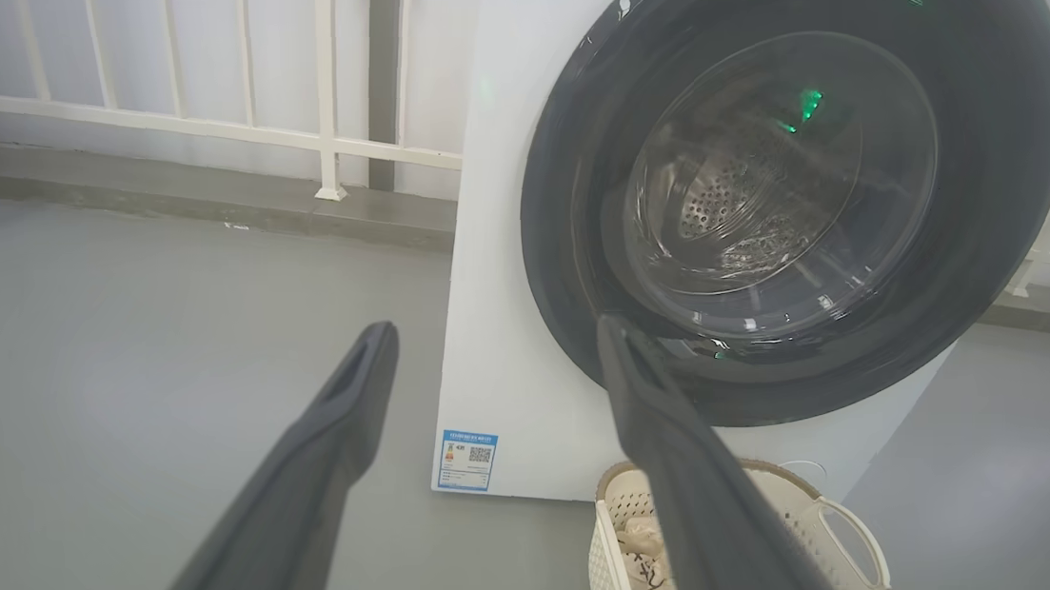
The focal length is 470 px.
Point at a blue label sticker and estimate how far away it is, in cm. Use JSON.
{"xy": [466, 451], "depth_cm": 57.8}
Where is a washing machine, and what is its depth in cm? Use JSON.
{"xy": [788, 99], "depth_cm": 41.9}
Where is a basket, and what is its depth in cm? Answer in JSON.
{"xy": [804, 508], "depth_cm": 56.6}
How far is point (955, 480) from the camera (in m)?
0.82
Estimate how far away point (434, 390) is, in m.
0.81
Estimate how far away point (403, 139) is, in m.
1.21
